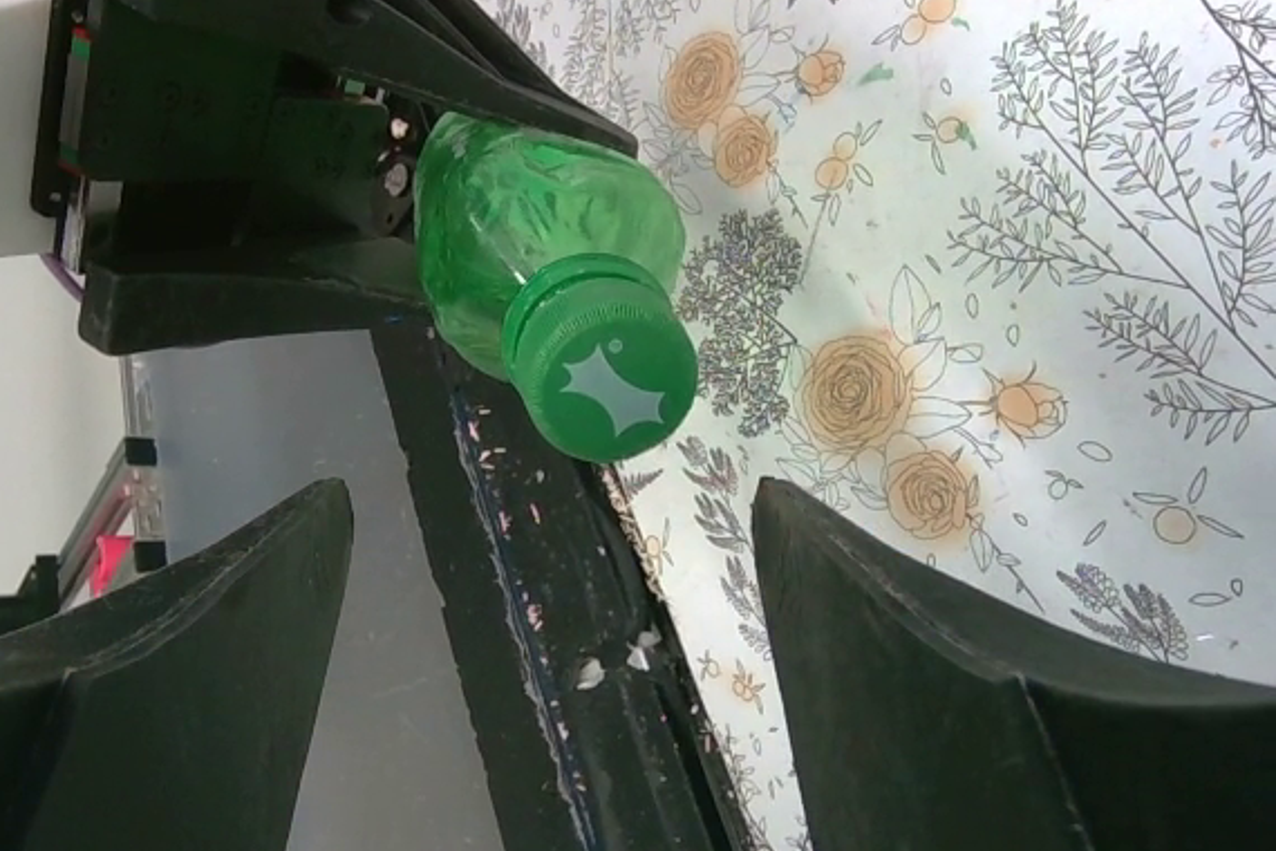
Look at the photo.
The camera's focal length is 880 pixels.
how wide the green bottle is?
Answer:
Approx. 5.5 centimeters
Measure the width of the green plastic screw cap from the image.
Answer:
Approx. 2.8 centimeters
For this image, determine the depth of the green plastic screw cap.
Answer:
Approx. 14.2 centimeters
